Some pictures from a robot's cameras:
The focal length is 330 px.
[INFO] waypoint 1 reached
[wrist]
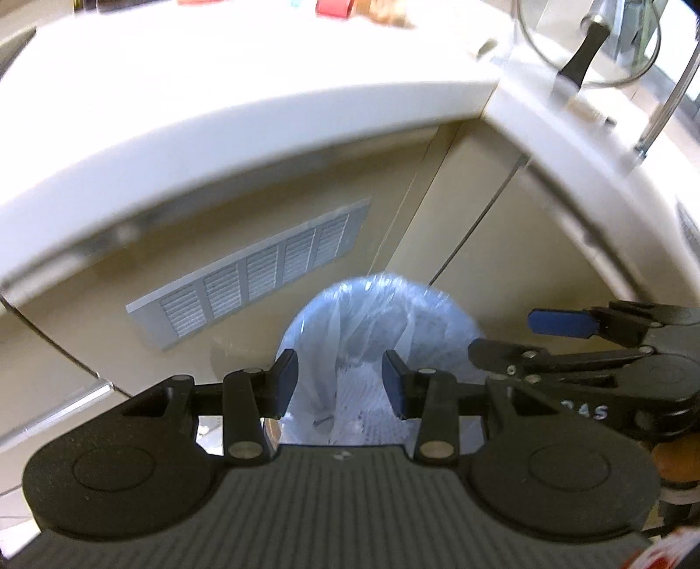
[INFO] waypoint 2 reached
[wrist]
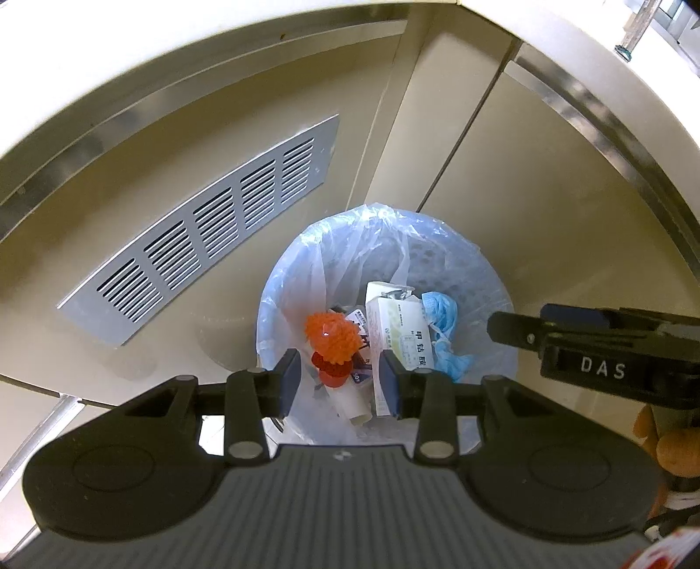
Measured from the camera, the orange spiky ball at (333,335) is 32.5 centimeters away.
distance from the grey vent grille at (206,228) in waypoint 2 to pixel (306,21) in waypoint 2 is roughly 14.0 centimeters
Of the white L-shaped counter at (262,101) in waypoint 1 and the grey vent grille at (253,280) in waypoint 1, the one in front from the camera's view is the white L-shaped counter.
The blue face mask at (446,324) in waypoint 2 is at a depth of 34.8 centimeters.
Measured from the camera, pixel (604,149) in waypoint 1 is 21.6 centimeters away.
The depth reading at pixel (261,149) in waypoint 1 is 14.0 centimeters.
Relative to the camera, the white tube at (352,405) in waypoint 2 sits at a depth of 33.1 centimeters.
